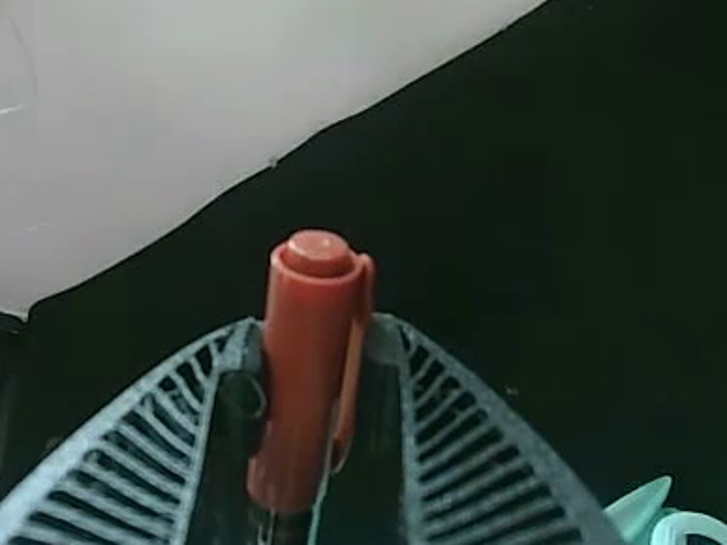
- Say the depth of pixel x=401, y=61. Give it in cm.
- approximately 46.3 cm
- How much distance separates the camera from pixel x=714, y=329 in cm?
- approximately 33.4 cm
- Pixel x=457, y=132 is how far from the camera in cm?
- approximately 45.9 cm
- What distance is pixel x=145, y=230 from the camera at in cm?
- approximately 61.1 cm
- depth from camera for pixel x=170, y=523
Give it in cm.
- approximately 9.6 cm
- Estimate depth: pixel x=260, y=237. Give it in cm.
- approximately 55.6 cm
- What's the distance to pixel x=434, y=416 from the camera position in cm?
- approximately 11.5 cm
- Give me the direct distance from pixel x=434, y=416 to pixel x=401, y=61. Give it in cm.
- approximately 37.4 cm
